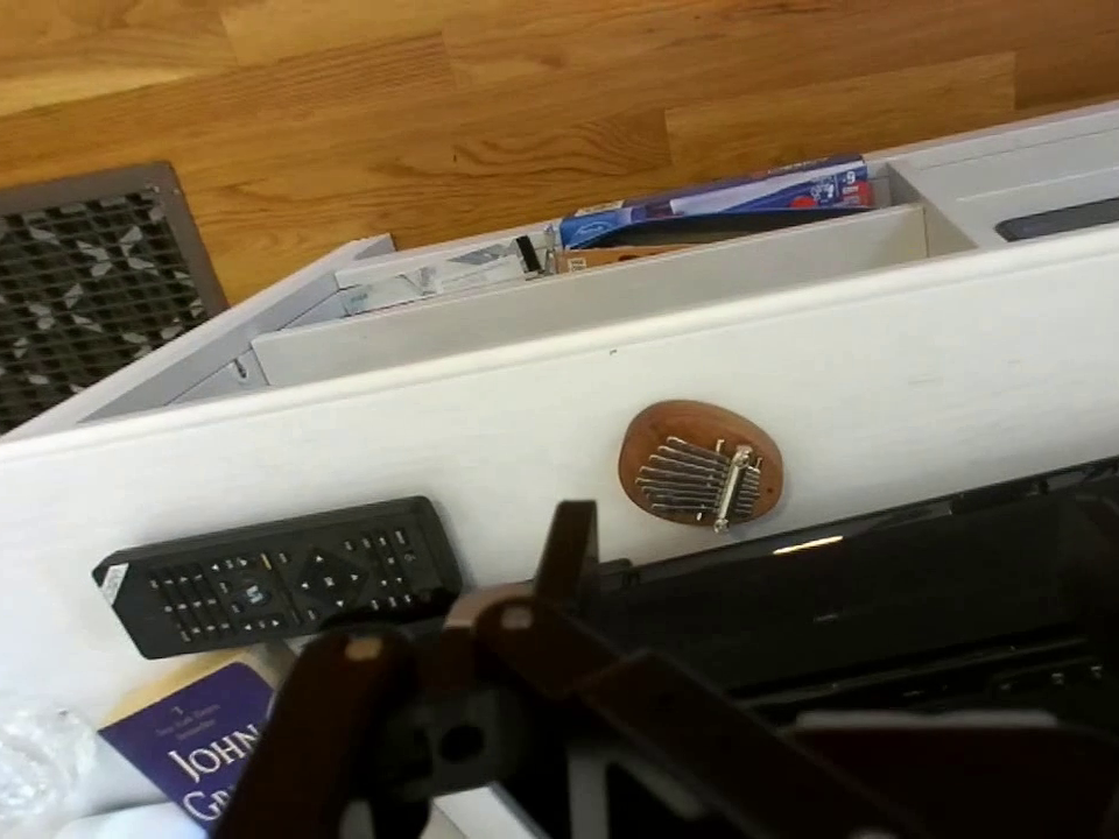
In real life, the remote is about 0.160 m long.
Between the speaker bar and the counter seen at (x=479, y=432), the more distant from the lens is the counter.
